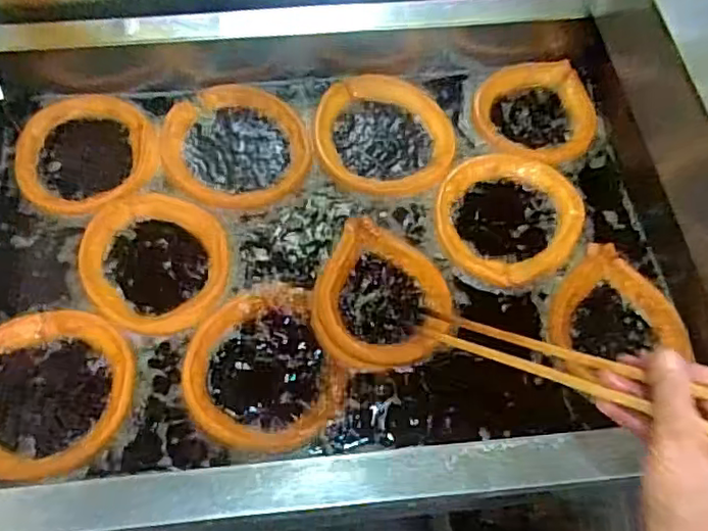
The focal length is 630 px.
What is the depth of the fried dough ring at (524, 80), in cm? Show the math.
Endpoints: (471, 112), (596, 112)
True size ~ 15.8 cm
Apparent size = 596 - 471 = 125 px
Depth = focal length * true size / apparent size = 630 * 15.8 / 125 = 79.6 cm
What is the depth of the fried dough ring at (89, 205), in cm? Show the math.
Endpoints: (14, 154), (159, 154)
True size ~ 17.3 cm
Apparent size = 159 - 14 = 145 px
Depth = focal length * true size / apparent size = 630 * 17.3 / 145 = 75.2 cm
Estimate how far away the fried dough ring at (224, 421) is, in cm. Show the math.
Endpoints: (266, 284), (266, 453)
True size ~ 16.8 cm
Apparent size = 453 - 284 = 169 px
Depth = focal length * true size / apparent size = 630 * 16.8 / 169 = 62.6 cm
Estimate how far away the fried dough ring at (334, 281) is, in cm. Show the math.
Endpoints: (315, 281), (439, 345)
True size ~ 14.7 cm
Apparent size = sqrt((439 - 315)**2 + (345 - 281)**2) = 140 px
Depth = focal length * true size / apparent size = 630 * 14.7 / 140 = 66.2 cm
